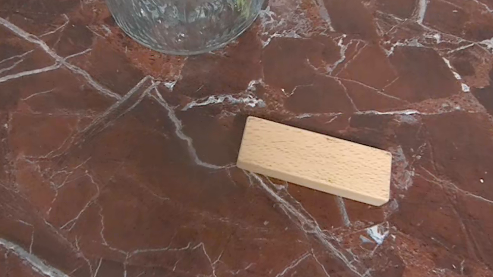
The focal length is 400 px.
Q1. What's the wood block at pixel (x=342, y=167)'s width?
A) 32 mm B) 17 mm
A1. A

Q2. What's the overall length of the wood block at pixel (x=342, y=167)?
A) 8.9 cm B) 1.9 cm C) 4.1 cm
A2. A

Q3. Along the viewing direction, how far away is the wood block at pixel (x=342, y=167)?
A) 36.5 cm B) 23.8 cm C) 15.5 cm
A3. B

